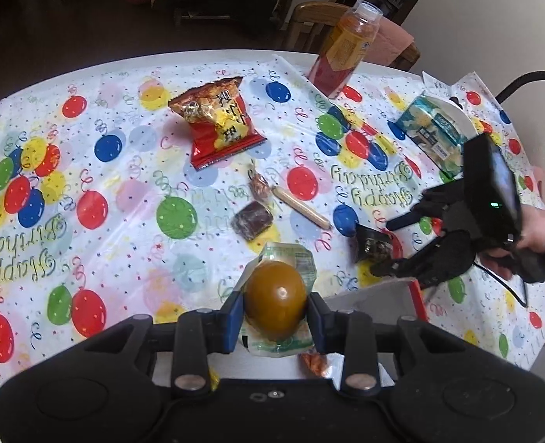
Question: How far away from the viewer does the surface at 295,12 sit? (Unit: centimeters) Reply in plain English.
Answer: The distance between the lens and the surface at 295,12 is 65.3cm.

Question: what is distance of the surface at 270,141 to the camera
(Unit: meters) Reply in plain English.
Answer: The estimated depth of the surface at 270,141 from the camera is 0.394m.

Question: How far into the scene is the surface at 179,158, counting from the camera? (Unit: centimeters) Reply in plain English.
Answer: Looking through the camera, the surface at 179,158 is about 34.2cm away.

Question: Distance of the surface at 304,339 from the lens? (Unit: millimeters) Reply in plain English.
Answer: Seen from the camera, the surface at 304,339 lies at a depth of 153mm.

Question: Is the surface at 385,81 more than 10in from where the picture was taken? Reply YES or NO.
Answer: YES

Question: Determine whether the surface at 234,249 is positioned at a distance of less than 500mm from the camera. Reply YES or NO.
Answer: YES

